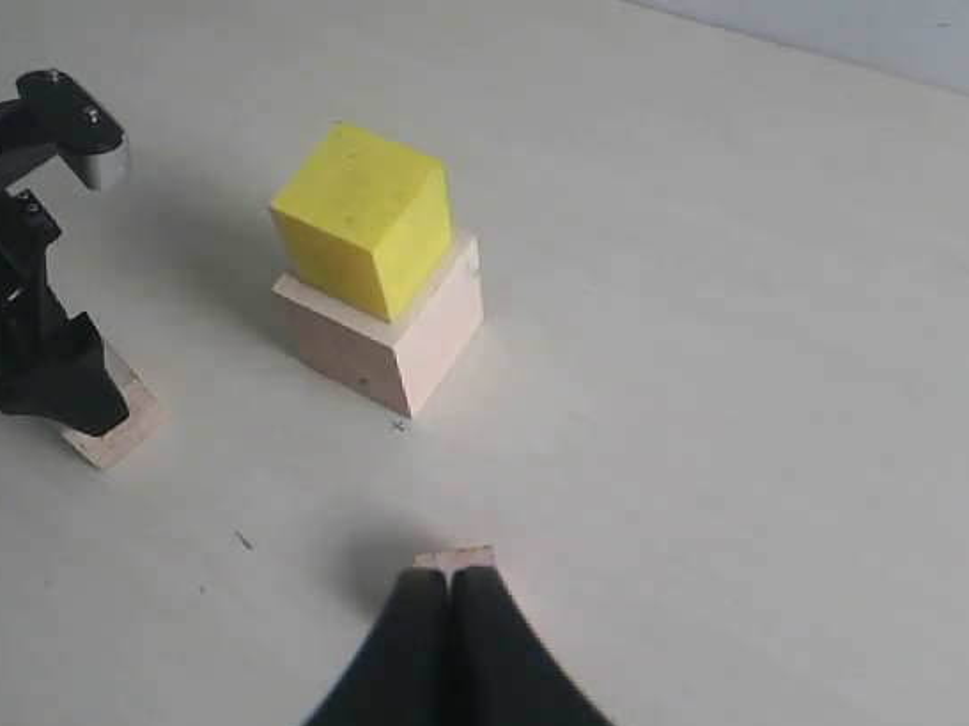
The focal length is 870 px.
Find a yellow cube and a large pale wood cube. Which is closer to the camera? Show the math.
Yellow cube: pixel (365, 213), depth ≈ 39.6 cm
Large pale wood cube: pixel (379, 339), depth ≈ 43.9 cm
Depths: 39.6 < 43.9
Closer to the camera: yellow cube
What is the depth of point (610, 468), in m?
0.478
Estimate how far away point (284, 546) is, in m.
0.475
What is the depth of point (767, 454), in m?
0.475
